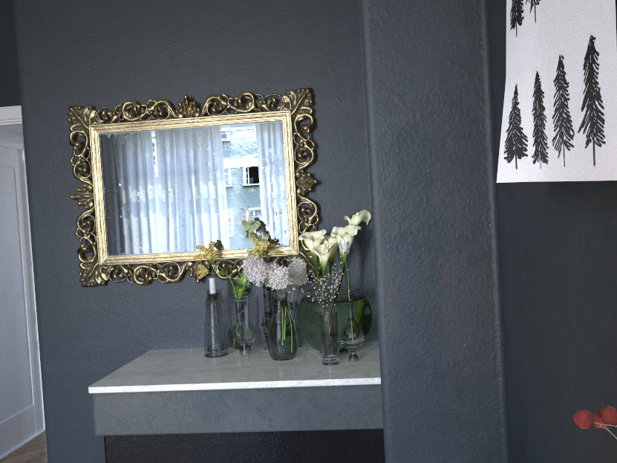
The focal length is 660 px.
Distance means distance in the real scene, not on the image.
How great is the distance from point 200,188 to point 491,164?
1484mm

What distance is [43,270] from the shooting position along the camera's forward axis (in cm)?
288

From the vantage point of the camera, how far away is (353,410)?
2138 mm

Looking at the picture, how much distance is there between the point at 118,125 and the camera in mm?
2788

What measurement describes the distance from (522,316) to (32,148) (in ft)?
7.53

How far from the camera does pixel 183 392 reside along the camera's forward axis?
7.21ft

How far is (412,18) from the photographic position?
160 centimetres

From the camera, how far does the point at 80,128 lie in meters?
2.81

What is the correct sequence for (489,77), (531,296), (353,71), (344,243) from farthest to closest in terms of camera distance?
(353,71)
(344,243)
(489,77)
(531,296)

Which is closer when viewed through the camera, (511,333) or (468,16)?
(511,333)

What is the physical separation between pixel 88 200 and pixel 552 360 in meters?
2.20

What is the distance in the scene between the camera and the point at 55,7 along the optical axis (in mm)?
2839

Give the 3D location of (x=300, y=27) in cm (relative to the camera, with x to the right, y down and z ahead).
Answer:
(-3, -84, 273)

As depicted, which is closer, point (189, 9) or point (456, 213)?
point (456, 213)

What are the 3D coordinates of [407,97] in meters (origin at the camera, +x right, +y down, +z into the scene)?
(0.24, -0.32, 1.60)

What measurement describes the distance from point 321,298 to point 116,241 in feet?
3.14

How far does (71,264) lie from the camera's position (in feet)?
9.39

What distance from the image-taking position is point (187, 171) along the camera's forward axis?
2.77 meters

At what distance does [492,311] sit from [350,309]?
84 cm

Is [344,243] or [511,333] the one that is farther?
[344,243]

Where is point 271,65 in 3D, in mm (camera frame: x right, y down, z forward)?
(-154, -689, 2743)

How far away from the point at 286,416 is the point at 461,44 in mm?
1283

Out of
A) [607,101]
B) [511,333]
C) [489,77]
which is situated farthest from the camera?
[489,77]
